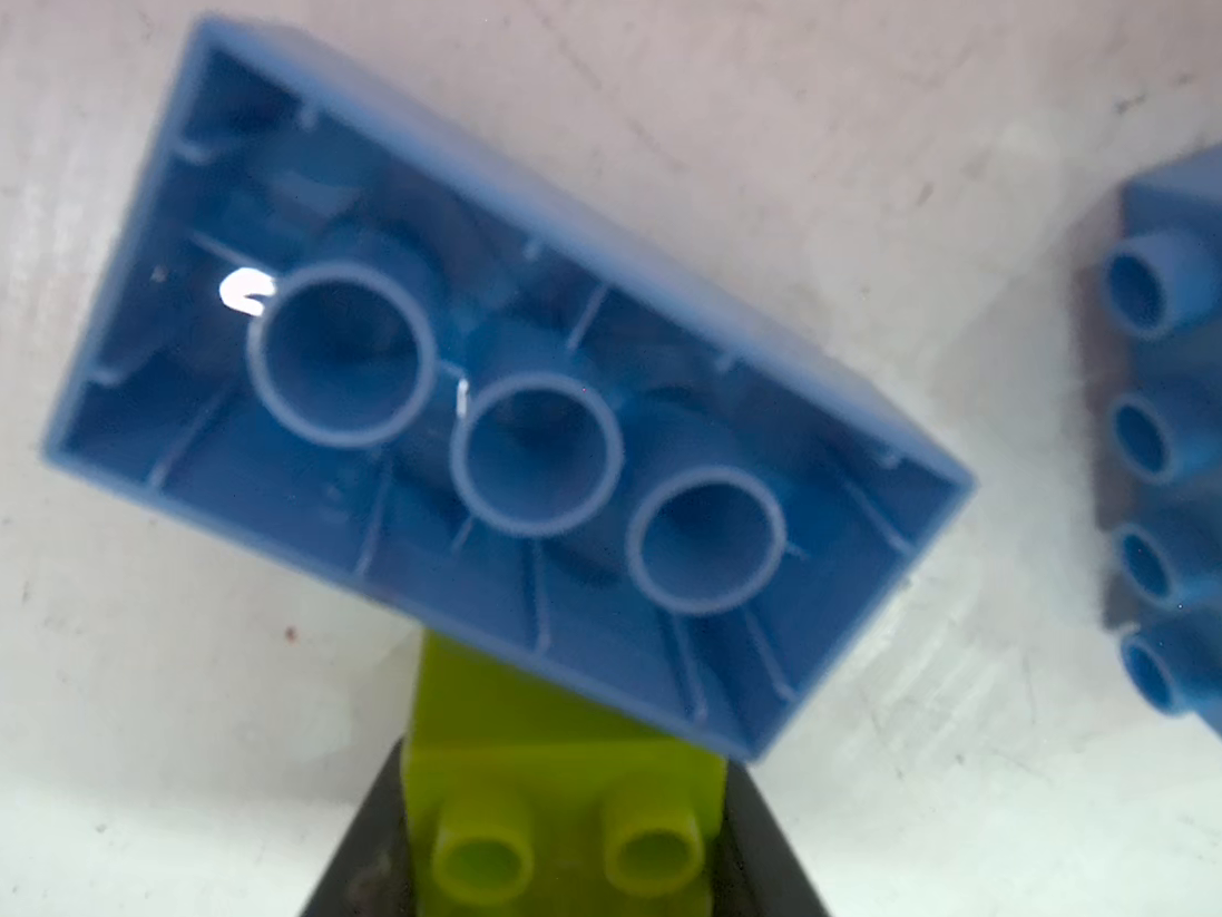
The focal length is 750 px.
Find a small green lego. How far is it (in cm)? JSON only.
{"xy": [561, 805], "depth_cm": 7.4}
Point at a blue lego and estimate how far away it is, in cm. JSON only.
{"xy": [398, 373], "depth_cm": 5.9}
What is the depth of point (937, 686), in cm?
9.9
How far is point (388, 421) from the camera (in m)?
0.056
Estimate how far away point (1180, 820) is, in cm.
11.2
